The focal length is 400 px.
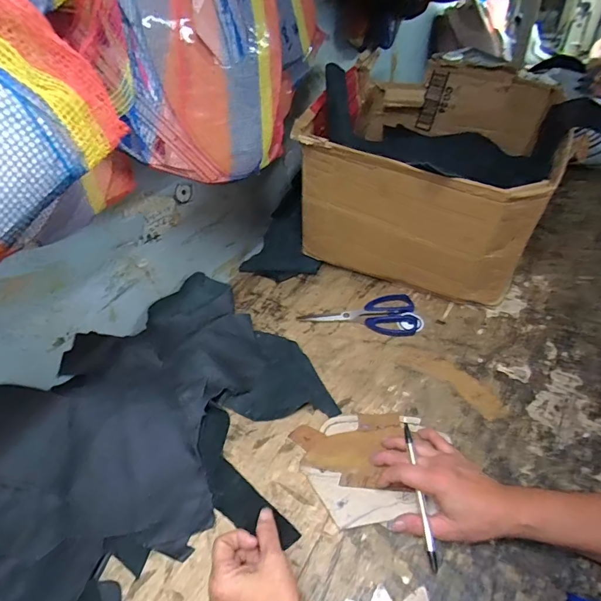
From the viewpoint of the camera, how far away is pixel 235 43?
0.42 meters

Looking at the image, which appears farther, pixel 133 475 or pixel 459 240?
pixel 459 240

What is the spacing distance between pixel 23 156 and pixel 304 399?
0.41 meters

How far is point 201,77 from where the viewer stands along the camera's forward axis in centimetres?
39.0

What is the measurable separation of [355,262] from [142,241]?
0.34m

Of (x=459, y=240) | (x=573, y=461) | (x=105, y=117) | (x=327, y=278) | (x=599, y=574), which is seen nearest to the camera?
(x=105, y=117)

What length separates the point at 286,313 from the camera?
26.32 inches

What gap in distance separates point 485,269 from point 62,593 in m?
0.63

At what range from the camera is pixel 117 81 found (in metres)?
0.34

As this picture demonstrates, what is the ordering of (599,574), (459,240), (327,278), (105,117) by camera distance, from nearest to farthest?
(105,117), (599,574), (459,240), (327,278)

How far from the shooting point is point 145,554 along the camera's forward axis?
42.0 cm

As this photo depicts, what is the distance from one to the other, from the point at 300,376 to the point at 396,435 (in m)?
0.15

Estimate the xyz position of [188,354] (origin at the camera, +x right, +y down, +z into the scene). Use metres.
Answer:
(-0.157, 0.075, 0.560)

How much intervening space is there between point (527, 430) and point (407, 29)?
4.125 ft

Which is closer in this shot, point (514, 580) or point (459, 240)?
point (514, 580)

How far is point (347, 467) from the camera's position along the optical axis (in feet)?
1.52

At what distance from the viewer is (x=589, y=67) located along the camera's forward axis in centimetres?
105.9

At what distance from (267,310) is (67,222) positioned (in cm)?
35.8

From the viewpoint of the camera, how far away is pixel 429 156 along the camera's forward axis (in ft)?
2.29

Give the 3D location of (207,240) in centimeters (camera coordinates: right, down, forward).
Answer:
(-15.9, -10.2, 67.9)

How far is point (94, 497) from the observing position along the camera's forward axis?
1.504 feet

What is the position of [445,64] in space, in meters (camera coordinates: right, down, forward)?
(0.299, -0.486, 0.822)

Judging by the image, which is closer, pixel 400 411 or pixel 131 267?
pixel 400 411
